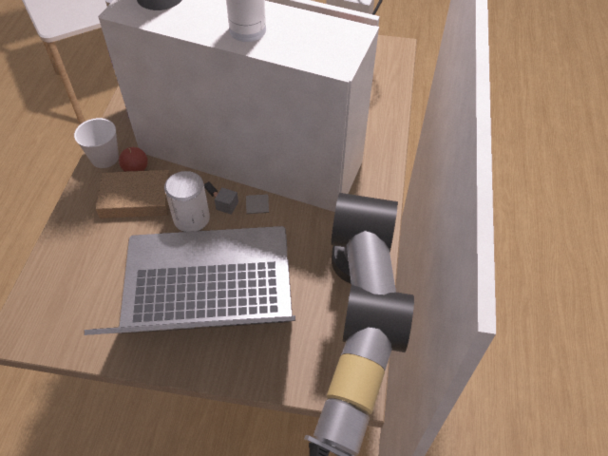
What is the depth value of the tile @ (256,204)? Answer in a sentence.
From the lens, the tile @ (256,204) is about 125.8 cm away.
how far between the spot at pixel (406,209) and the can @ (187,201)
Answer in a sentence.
The segment joining the spot at pixel (406,209) and the can @ (187,201) has a length of 108.0 cm.
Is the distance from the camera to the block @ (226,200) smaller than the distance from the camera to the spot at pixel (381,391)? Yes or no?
No
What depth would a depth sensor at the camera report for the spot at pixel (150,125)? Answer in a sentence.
The estimated depth of the spot at pixel (150,125) from the camera is 125.8 cm.
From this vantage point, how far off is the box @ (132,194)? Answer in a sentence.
Measured from the camera, the box @ (132,194) is 123.5 cm away.
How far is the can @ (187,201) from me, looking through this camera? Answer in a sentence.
Judging by eye, the can @ (187,201) is 113.7 cm from the camera.
